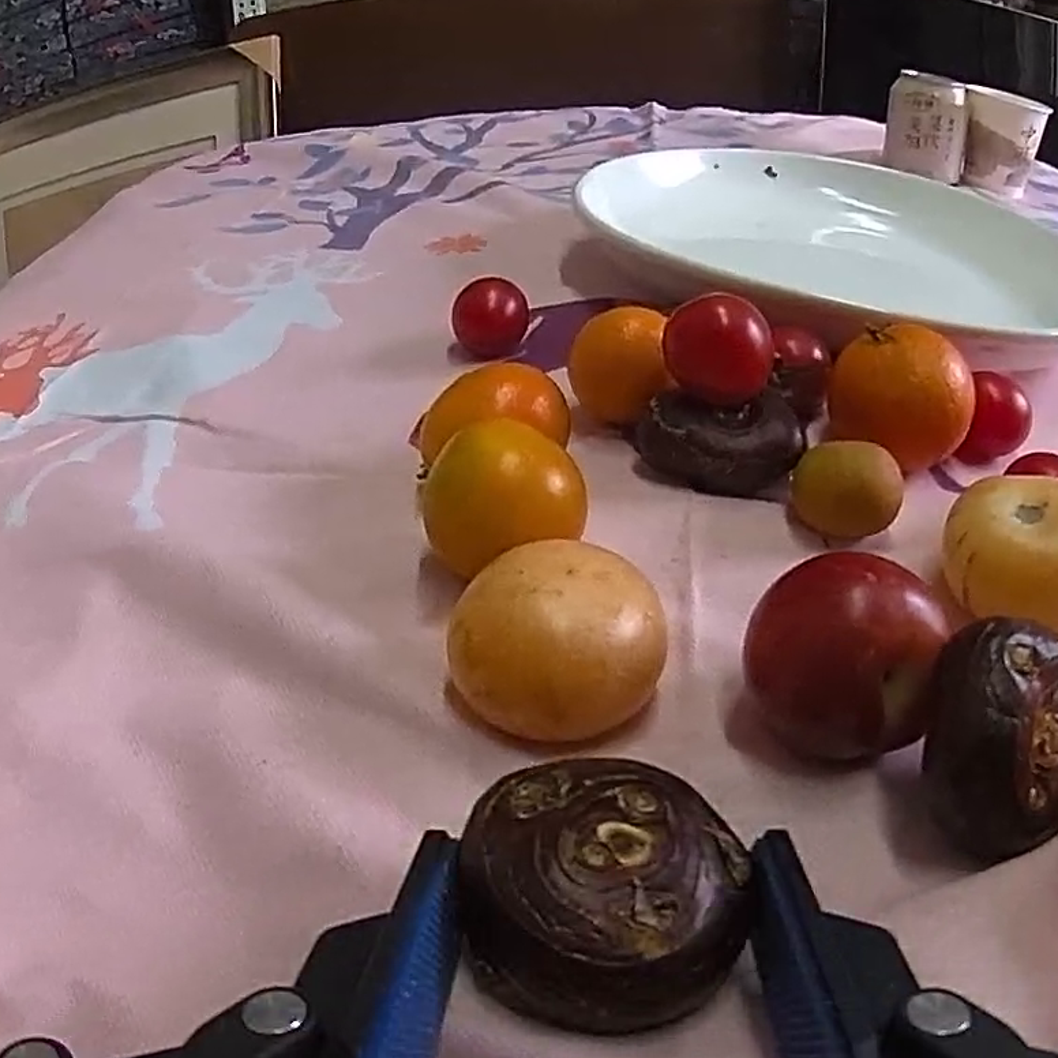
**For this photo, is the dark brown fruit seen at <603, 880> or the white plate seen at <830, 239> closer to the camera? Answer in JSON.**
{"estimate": "dark brown fruit"}

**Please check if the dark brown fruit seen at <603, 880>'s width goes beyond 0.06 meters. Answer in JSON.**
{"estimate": false}

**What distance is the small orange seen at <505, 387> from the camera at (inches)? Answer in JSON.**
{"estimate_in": 8.2}

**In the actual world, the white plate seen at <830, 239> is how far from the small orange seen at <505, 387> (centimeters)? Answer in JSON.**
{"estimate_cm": 27.2}

